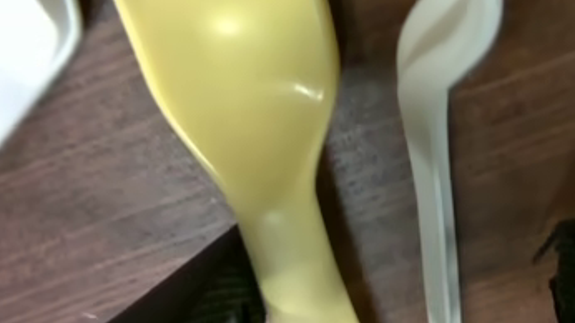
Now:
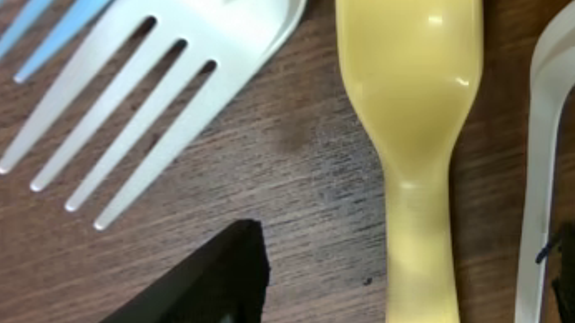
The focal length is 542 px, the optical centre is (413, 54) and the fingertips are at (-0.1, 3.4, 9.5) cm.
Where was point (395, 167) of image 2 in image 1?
[246, 199]
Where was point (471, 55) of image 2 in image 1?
[320, 58]
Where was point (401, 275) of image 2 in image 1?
[283, 316]
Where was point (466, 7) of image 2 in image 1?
out of view
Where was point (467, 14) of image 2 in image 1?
[304, 3]
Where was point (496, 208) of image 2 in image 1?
[394, 220]
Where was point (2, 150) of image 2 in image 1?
out of view
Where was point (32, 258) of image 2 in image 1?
out of view
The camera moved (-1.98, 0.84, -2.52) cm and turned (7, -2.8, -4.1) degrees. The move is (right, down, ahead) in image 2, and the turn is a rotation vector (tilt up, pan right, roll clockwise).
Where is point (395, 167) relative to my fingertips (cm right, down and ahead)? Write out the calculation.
Match in image 1: (246, 199)
Lens distortion: small
With the camera's turn undone = (246, 199) rotated by (-7, 2.8, 4.1) degrees = (256, 258)
Shift in x = 256 - 395 = -139 px
Pixels from centre = 256 - 413 = -157 px
Depth = (focal length * move right - pixels from centre * move ahead) / shift = (542 * (-1.98) - (-157) * (-2.52)) / (-139) = (-1073.16 - 395.64) / (-139) = -1468.8 / (-139) = 10.6 cm
Right of the camera = (x - centre x) * depth / focal length = (395 - 413) * 10.6 / 542 = -0.4 cm
Down from the camera = (y - centre y) * depth / focal length = (167 - 54) * 10.6 / 542 = 2.2 cm
Offset = (right, down, depth) - fingertips = (-0.4, 2.2, 10.6) - (-0.1, 3.4, 9.5) = (-0.3, -1.2, 1.1) cm
Between the fingers? maybe
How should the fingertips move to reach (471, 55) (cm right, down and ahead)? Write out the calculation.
Match in image 1: (320, 58)
Lens distortion: small
With the camera's turn undone = (320, 58) rotated by (-7, 2.8, 4.1) degrees = (344, 119)
Shift in x = 344 - 471 = -127 px
Pixels from centre = 344 - 413 = -69 px
Depth = (focal length * move right - pixels from centre * move ahead) / shift = (542 * (-1.98) - (-69) * (-2.52)) / (-127) = (-1073.16 - 173.88) / (-127) = -1247.04 / (-127) = 9.8 cm
Right of the camera = (x - centre x) * depth / focal length = (471 - 413) * 9.8 / 542 = 1.0 cm
Down from the camera = (y - centre y) * depth / focal length = (55 - 54) * 9.8 / 542 = 0.0 cm
Offset = (right, down, depth) - fingertips = (1.0, 0.0, 9.8) - (-0.1, 3.4, 9.5) = (1.1, -3.4, 0.3) cm
Between the fingers? no
